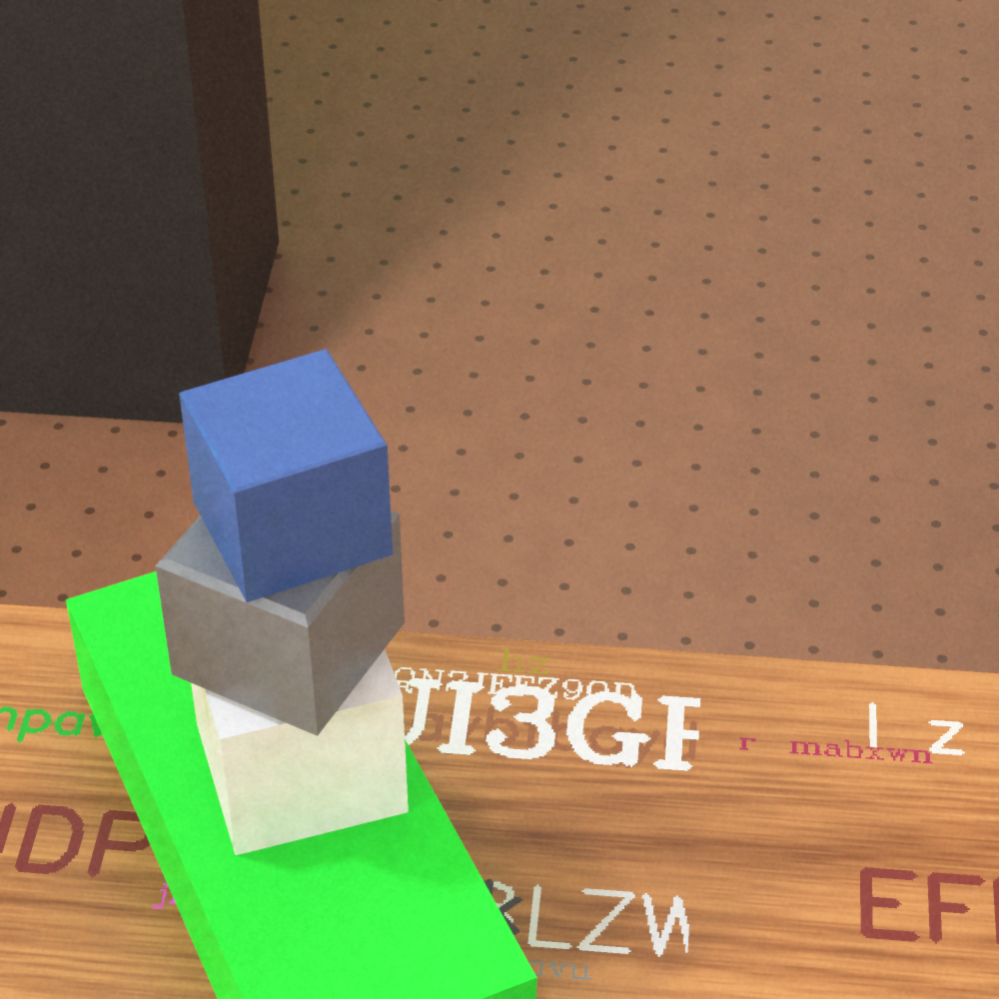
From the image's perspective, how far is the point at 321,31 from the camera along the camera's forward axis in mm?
2390

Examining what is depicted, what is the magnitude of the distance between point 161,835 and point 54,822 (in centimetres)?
3.6

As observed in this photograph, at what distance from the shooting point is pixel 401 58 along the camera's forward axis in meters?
2.356

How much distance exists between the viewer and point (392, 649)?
523 mm

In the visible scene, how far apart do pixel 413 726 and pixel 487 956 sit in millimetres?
85

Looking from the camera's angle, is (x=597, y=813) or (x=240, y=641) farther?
(x=597, y=813)

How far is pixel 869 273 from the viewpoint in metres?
2.112

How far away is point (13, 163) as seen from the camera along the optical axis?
180.0 centimetres

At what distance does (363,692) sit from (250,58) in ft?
5.176

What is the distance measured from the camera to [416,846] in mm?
449

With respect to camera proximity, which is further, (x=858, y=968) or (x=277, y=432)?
(x=858, y=968)

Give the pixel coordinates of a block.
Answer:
(288, 474)

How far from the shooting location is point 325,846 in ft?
1.473

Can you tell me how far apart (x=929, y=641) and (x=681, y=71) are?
767 mm

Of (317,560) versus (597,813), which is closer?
(317,560)

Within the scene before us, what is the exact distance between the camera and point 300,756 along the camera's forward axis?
1.425 feet

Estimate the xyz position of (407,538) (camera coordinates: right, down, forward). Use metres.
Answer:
(-0.072, 0.031, 1.878)

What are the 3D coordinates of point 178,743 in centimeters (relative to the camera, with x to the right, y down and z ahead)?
(-6.3, 4.8, 46.7)
